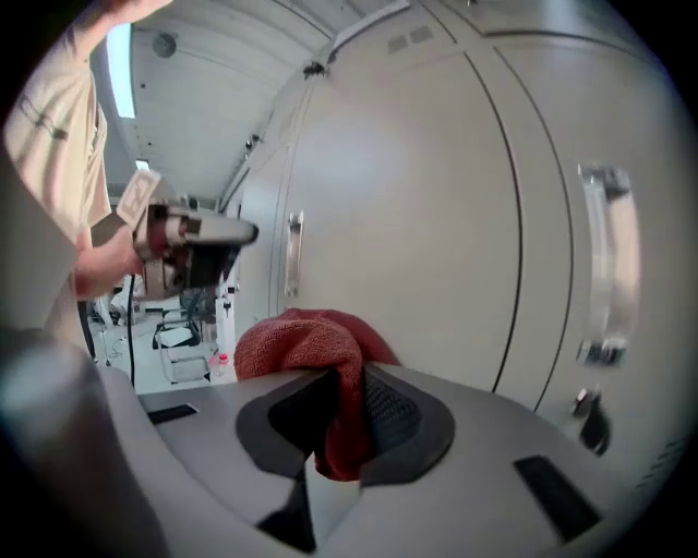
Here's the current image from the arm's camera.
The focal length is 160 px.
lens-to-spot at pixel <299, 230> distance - 0.20 meters.
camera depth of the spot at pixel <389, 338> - 0.12 meters.
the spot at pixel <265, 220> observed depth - 0.28 meters.
